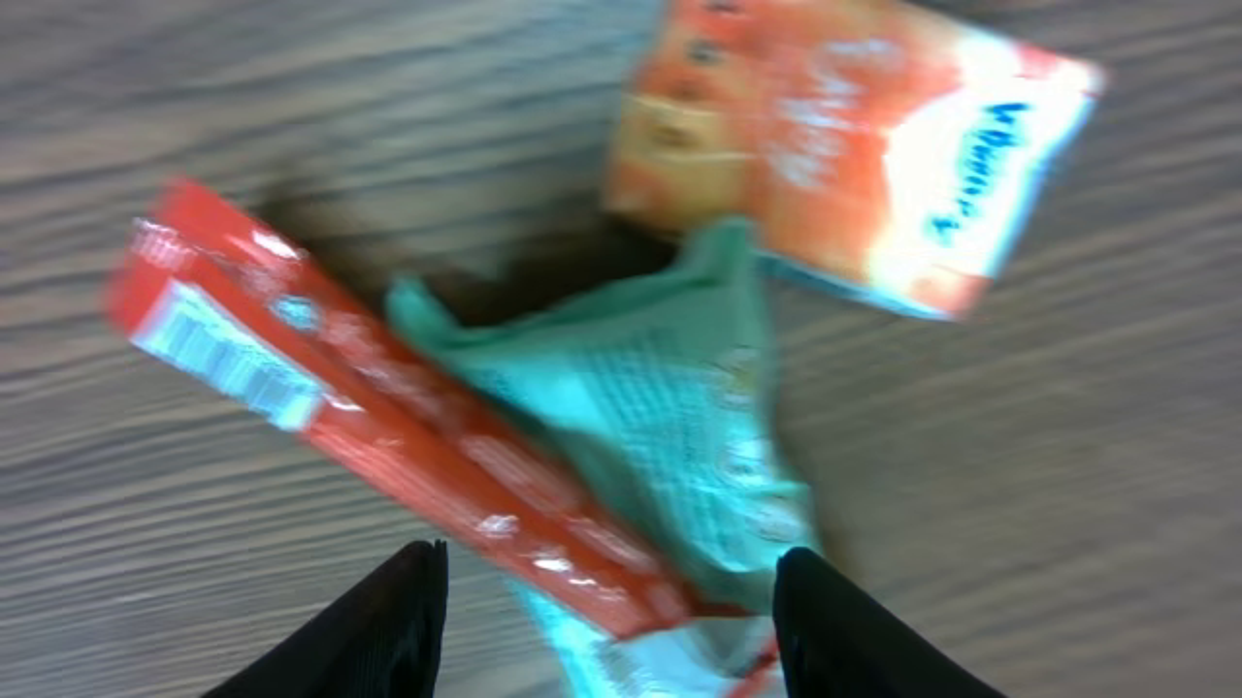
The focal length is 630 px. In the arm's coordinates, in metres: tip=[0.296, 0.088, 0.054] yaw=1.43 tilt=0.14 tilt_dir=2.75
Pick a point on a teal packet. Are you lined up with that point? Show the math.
Teal packet: at (627, 375)
Going straight down, the gripper lands at: (609, 472)
Error right in the picture ≈ 0.003 m
Error up in the picture ≈ 0.021 m
Picture right, in the arm's axes = (cos(yaw), sin(yaw)) = (cos(1.43), sin(1.43)) = (0.140, 0.990)
Picture up, in the arm's axes = (-sin(yaw), cos(yaw)) = (-0.990, 0.140)
Move = error right · picture right + error up · picture up = 0.003 · (0.140, 0.990) + 0.021 · (-0.990, 0.140) = (-0.020, 0.006) m
New position = tip + move = (0.296, 0.088) + (-0.020, 0.006) = (0.276, 0.094) m
Distance to move = √((-0.020)² + 0.006²) = 0.021 m
Lined up (within 0.02 m)? 0.021 ≥ 0.02, so no
